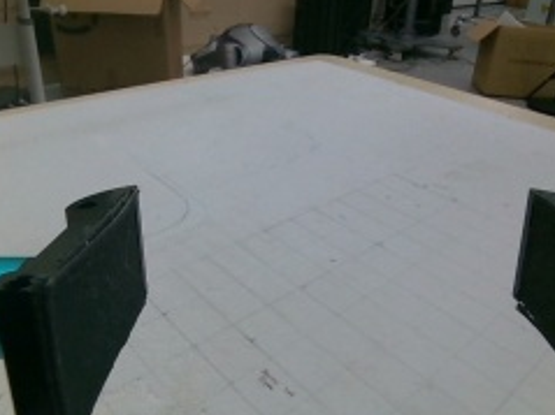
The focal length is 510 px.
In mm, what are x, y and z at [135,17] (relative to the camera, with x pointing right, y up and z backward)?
(-612, 824, -2155)

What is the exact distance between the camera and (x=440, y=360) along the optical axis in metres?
0.205

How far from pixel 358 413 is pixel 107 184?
0.213m

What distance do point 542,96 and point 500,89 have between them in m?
0.211

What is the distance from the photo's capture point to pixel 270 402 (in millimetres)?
184

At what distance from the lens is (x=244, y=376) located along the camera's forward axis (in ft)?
0.634

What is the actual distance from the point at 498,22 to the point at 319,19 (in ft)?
4.845

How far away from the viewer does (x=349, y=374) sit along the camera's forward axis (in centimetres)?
19.6

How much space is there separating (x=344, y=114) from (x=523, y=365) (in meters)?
0.292

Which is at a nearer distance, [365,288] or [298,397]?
[298,397]

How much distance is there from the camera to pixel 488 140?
41.9 centimetres

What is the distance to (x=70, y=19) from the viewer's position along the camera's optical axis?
2.159 metres

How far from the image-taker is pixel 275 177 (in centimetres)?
33.9

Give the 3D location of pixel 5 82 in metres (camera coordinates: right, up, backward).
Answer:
(-1.175, 0.543, -2.162)

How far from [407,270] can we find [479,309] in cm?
3.9

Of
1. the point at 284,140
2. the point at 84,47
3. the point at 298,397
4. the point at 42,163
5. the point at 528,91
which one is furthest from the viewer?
the point at 528,91

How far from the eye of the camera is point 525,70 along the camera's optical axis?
2.576 meters

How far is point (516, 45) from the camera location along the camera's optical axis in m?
2.534

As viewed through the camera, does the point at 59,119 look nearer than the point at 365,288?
No

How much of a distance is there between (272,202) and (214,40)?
2494 mm

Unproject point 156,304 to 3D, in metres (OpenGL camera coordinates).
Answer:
(-0.054, -0.043, -0.225)

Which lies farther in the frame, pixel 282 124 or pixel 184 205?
pixel 282 124

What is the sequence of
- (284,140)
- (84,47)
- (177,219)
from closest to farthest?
(177,219) < (284,140) < (84,47)
